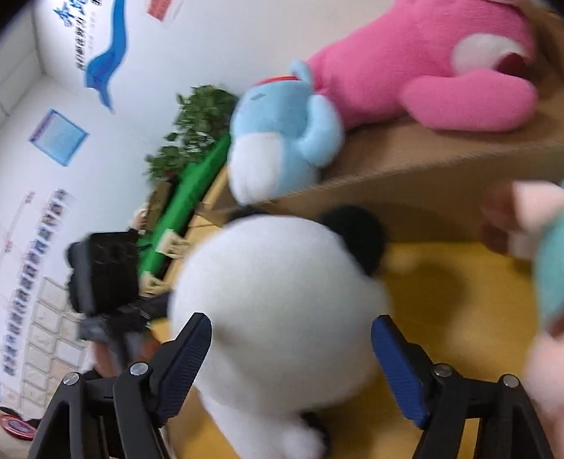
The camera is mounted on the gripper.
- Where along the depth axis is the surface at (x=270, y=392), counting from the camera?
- 11.9 centimeters
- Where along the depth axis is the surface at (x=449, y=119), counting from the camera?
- 18.1 centimeters
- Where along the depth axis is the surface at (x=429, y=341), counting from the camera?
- 13.4 centimeters
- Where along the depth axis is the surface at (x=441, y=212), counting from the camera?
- 13.6 centimeters
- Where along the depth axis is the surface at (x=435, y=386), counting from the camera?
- 5.7 centimeters
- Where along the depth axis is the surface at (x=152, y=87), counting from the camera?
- 132.7 centimeters
